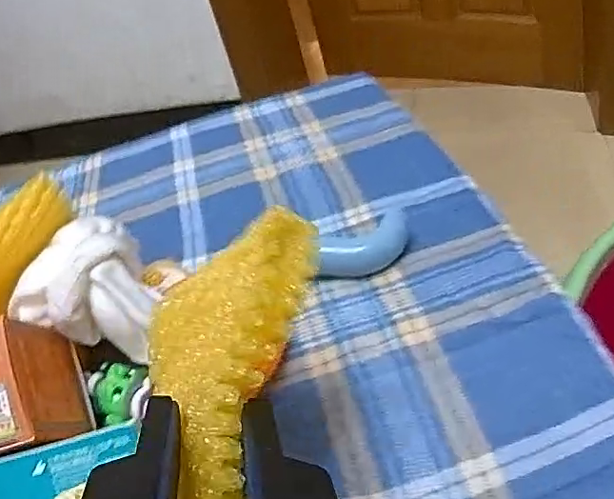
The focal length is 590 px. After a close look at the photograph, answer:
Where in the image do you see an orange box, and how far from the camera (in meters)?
(0, 390), 0.168 meters

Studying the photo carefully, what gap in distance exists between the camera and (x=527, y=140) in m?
1.309

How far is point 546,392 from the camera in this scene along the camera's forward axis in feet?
0.632

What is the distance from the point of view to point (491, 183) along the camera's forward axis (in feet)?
4.011

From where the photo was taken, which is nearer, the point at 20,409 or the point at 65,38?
the point at 20,409

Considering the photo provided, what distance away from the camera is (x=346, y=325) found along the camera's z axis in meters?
0.238

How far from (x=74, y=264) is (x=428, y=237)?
157 mm

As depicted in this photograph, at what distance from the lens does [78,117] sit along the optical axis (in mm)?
1657

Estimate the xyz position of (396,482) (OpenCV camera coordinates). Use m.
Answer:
(0.031, 0.075, 0.180)

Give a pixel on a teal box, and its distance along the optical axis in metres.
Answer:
[18,478], 0.154 metres

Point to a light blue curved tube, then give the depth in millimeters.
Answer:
(366, 249), 253 millimeters

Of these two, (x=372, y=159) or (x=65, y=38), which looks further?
(x=65, y=38)

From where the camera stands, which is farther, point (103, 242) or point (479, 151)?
point (479, 151)

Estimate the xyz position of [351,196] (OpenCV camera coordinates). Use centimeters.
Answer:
(2.4, -2.8, 30.8)

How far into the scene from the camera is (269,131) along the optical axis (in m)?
0.386

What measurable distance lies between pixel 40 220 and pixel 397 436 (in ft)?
0.537

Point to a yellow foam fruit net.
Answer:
(227, 333)

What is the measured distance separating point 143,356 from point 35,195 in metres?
0.082

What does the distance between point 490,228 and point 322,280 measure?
83 millimetres

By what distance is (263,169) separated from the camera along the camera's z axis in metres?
0.349

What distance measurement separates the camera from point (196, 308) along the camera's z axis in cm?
14.6
